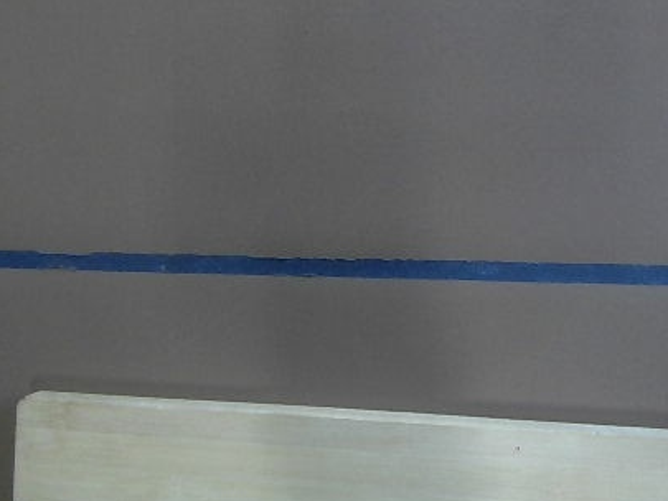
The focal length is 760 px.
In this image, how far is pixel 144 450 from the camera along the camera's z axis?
40.0 centimetres

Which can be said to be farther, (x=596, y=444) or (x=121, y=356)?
(x=121, y=356)

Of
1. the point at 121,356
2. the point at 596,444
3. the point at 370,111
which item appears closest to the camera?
the point at 596,444

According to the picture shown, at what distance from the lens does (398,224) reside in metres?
0.388

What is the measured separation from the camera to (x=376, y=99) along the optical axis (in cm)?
38.7

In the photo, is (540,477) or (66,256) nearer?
(540,477)

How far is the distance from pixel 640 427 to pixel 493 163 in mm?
149

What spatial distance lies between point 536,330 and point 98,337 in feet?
0.750

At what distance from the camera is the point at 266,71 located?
397 mm

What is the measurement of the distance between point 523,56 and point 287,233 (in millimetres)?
150

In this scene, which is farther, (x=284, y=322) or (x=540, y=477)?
(x=284, y=322)

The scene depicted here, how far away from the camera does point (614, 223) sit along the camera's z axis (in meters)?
0.368

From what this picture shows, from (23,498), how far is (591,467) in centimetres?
28.4

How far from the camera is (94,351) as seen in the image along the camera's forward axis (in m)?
0.419

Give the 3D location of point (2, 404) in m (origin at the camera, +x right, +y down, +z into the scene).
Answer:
(-0.175, 0.081, 0.430)

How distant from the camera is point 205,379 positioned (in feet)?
1.342

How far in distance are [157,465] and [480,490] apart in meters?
0.161

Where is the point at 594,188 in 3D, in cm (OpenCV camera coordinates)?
(13.0, -3.1, 36.9)

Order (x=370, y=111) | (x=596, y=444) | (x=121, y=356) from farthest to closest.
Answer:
(x=121, y=356) → (x=370, y=111) → (x=596, y=444)

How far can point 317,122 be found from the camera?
0.393 meters

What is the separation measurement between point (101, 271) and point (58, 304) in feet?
0.096

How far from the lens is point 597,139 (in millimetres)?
368

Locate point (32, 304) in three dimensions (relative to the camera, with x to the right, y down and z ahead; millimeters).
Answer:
(-159, 28, 425)
